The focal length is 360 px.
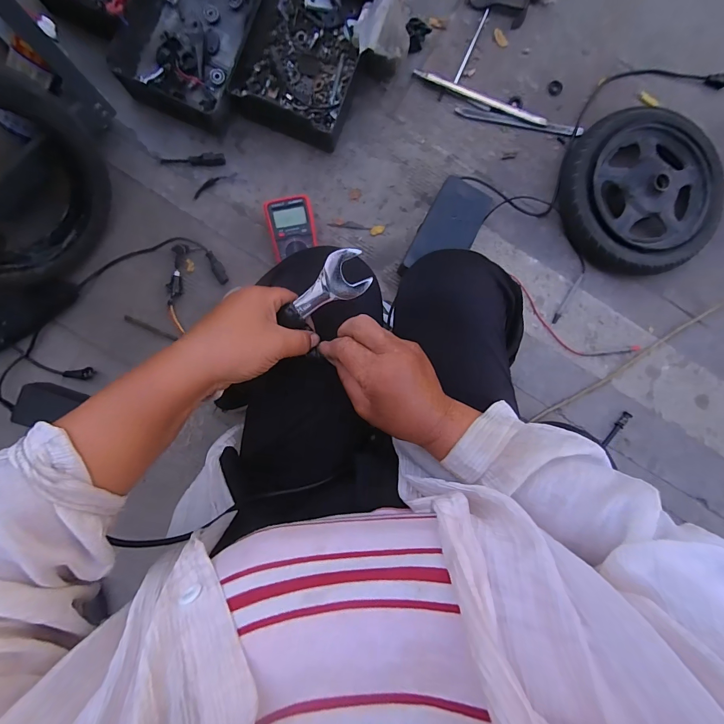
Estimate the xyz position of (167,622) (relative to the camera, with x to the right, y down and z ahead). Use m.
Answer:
(-0.103, 0.138, 0.189)

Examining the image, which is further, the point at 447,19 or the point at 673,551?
the point at 447,19

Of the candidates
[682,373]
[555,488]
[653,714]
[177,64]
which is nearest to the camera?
[653,714]

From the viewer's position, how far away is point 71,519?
8.69 inches

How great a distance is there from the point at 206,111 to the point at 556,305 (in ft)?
2.677

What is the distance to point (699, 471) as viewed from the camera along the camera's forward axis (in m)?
0.854

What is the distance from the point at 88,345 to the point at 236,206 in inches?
16.40

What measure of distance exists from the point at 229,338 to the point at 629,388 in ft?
2.976

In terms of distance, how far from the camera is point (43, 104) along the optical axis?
21.74 inches

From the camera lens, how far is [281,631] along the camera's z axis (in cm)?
17.9

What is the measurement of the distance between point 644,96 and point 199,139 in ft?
3.287

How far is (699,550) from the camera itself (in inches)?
9.08

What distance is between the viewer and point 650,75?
32.56 inches

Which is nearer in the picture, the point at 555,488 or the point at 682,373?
the point at 555,488

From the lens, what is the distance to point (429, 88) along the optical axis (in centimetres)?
79.0

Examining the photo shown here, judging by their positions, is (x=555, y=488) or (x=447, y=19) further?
(x=447, y=19)

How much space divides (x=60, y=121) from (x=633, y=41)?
1.176 metres

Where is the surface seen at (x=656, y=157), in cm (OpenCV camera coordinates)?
(63.0, -43.7, 76.6)

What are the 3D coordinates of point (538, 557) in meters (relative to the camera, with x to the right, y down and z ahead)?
(0.097, 0.107, 0.196)

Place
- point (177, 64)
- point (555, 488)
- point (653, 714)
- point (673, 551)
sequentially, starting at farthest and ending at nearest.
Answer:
1. point (177, 64)
2. point (555, 488)
3. point (673, 551)
4. point (653, 714)

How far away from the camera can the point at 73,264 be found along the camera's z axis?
70.2 centimetres

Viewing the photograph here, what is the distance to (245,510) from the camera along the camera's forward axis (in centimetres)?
37.0

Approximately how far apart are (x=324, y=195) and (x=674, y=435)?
0.974 m
